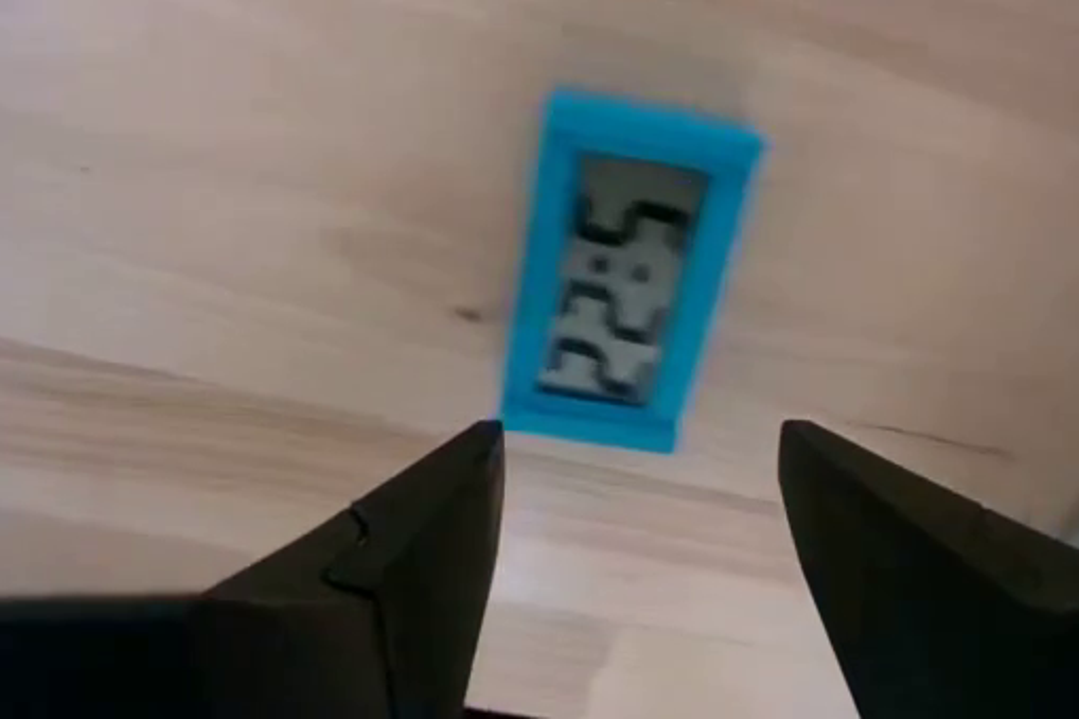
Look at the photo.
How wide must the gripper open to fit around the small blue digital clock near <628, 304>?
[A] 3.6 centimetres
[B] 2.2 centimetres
A
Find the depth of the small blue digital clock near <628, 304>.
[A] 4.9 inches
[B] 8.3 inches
A
